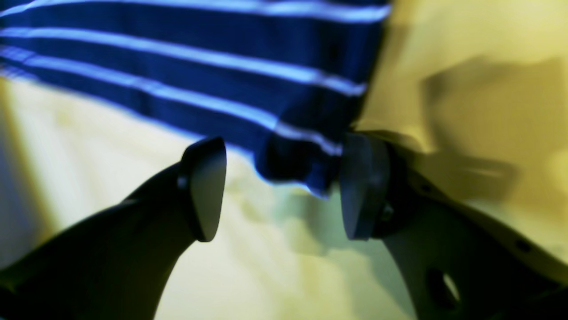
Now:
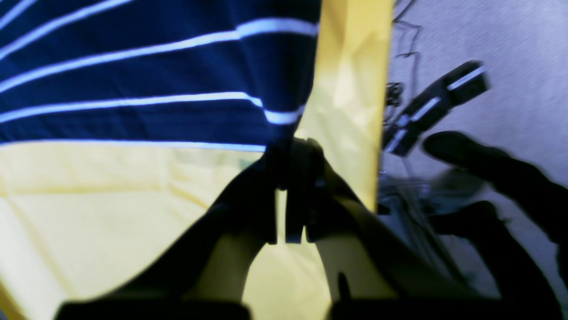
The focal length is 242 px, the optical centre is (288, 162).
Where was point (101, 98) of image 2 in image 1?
[176, 43]
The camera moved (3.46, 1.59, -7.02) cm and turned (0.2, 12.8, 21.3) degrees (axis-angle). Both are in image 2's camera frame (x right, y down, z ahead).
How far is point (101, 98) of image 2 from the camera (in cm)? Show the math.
In image 1: (176, 43)
Lens distortion: small
With the camera's turn undone = (176, 43) rotated by (-0.2, -12.8, -21.3) degrees = (58, 92)
Parallax in x = 58 - 101 = -43 px
Pixels from centre = 58 - 288 = -230 px
Depth = (focal length · move right - pixels from centre · move ahead) / parallax = (242 · 3.46 - (-230) · (-7.02)) / (-43) = (837.32 - 1614.6) / (-43) = -777.28 / (-43) = 18.1 cm
